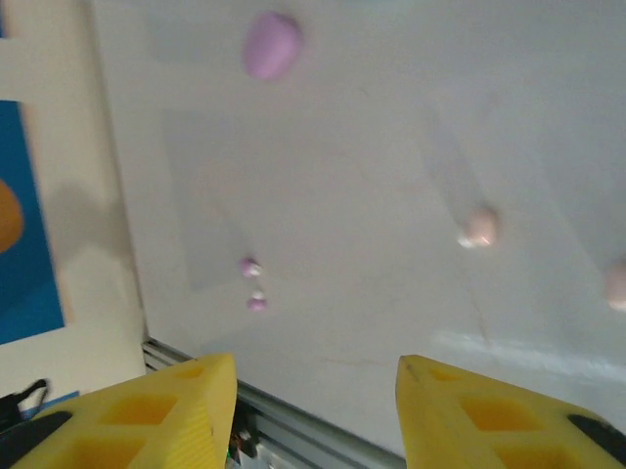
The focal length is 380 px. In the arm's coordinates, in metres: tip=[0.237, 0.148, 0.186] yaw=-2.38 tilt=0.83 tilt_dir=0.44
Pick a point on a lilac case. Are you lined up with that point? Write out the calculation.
Lilac case: at (271, 44)
Where the gripper would land if lowered straight down: (542, 245)
Offset right in the image: about -0.211 m
Offset up in the image: about 0.136 m
Image right, in the arm's axes = (cos(yaw), sin(yaw)) = (cos(-2.38), sin(-2.38)) = (-0.724, -0.690)
Image up, in the arm's axes = (-sin(yaw), cos(yaw)) = (0.690, -0.724)
Move = offset right * image right + offset up * image up = -0.211 * (-0.724, -0.690) + 0.136 * (0.690, -0.724) = (0.247, 0.047) m
New position = tip + move = (0.237, 0.148) + (0.247, 0.047) = (0.484, 0.195) m
Length of the move = sqrt(0.247^2 + 0.047^2) = 0.251 m
Lined up (within 0.02 m)? 0.251 >= 0.02, so no
